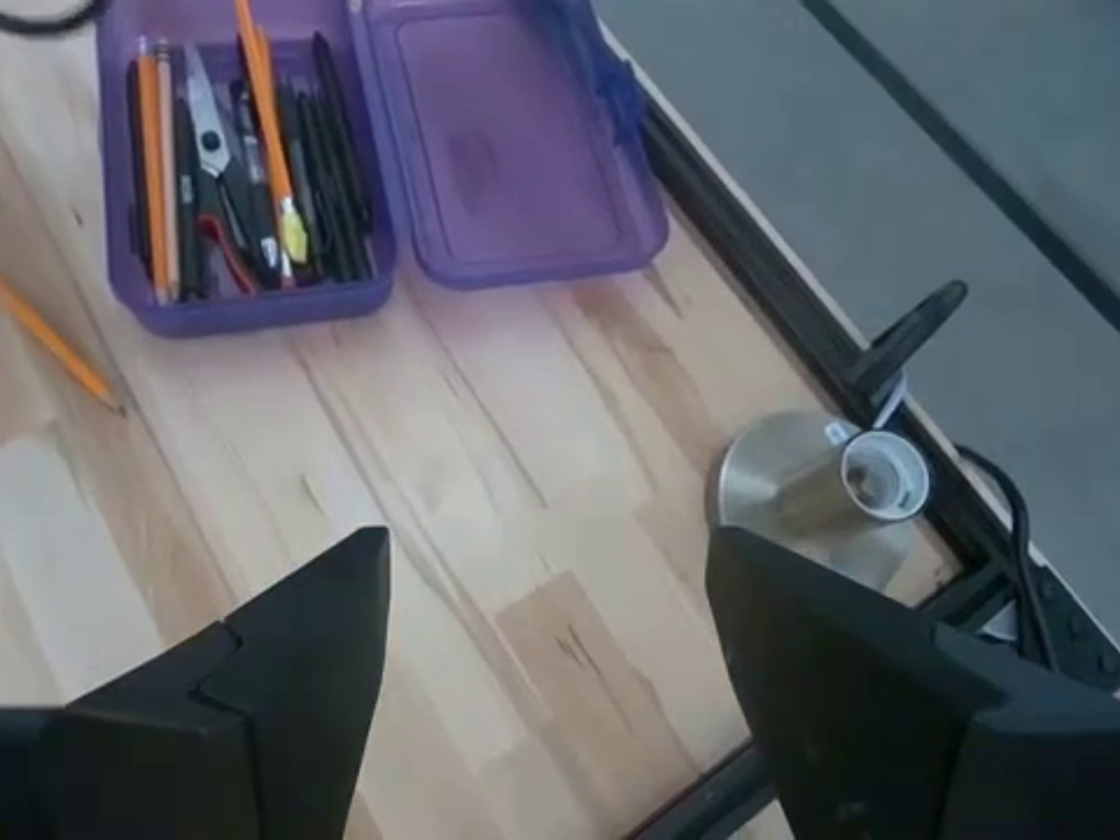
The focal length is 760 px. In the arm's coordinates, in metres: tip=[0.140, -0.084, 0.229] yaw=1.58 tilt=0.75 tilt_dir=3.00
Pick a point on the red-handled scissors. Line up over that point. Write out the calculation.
Red-handled scissors: at (201, 127)
Spot straight below the gripper: (430, 669)
Gap right in the image ≈ -0.136 m
Gap up in the image ≈ 0.287 m
Image right, in the arm's axes = (cos(yaw), sin(yaw)) = (cos(1.58), sin(1.58)) = (-0.009, 1.000)
Image up, in the arm's axes = (-sin(yaw), cos(yaw)) = (-1.000, -0.009)
Move = gap right · image right + gap up · image up = -0.136 · (-0.009, 1.000) + 0.287 · (-1.000, -0.009) = (-0.286, -0.139) m
New position = tip + move = (0.140, -0.084) + (-0.286, -0.139) = (-0.146, -0.223) m
Distance to move = √((-0.286)² + (-0.139)²) = 0.318 m
Lined up to begin with (within 0.02 m)? 0.318 ≥ 0.02, so no
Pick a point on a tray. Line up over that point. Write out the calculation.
Tray: at (248, 306)
Spot straight below the gripper: (430, 669)
Gap right in the image ≈ -0.093 m
Gap up in the image ≈ 0.159 m
Image right, in the arm's axes = (cos(yaw), sin(yaw)) = (cos(1.58), sin(1.58)) = (-0.009, 1.000)
Image up, in the arm's axes = (-sin(yaw), cos(yaw)) = (-1.000, -0.009)
Move = gap right · image right + gap up · image up = -0.093 · (-0.009, 1.000) + 0.159 · (-1.000, -0.009) = (-0.158, -0.094) m
New position = tip + move = (0.140, -0.084) + (-0.158, -0.094) = (-0.018, -0.178) m
Distance to move = √((-0.158)² + (-0.094)²) = 0.184 m
Lined up to begin with (within 0.02 m)? 0.184 ≥ 0.02, so no
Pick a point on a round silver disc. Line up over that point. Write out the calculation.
Round silver disc: at (808, 477)
Spot straight below the gripper: (430, 669)
Gap right in the image ≈ 0.167 m
Gap up in the image ≈ 0.082 m
Image right, in the arm's axes = (cos(yaw), sin(yaw)) = (cos(1.58), sin(1.58)) = (-0.009, 1.000)
Image up, in the arm's axes = (-sin(yaw), cos(yaw)) = (-1.000, -0.009)
Move = gap right · image right + gap up · image up = 0.167 · (-0.009, 1.000) + 0.082 · (-1.000, -0.009) = (-0.084, 0.166) m
New position = tip + move = (0.140, -0.084) + (-0.084, 0.166) = (0.056, 0.082) m
Distance to move = √((-0.084)² + 0.166²) = 0.186 m
Lined up to begin with (within 0.02 m)? 0.186 ≥ 0.02, so no
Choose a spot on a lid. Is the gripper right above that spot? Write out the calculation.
Lid: at (500, 141)
Spot straight below the gripper: (430, 669)
Gap right in the image ≈ 0.032 m
Gap up in the image ≈ 0.294 m
Image right, in the arm's axes = (cos(yaw), sin(yaw)) = (cos(1.58), sin(1.58)) = (-0.009, 1.000)
Image up, in the arm's axes = (-sin(yaw), cos(yaw)) = (-1.000, -0.009)
Move = gap right · image right + gap up · image up = 0.032 · (-0.009, 1.000) + 0.294 · (-1.000, -0.009) = (-0.294, 0.029) m
New position = tip + move = (0.140, -0.084) + (-0.294, 0.029) = (-0.154, -0.055) m
Distance to move = √((-0.294)² + 0.029²) = 0.295 m
Lined up (within 0.02 m)? 0.295 ≥ 0.02, so no
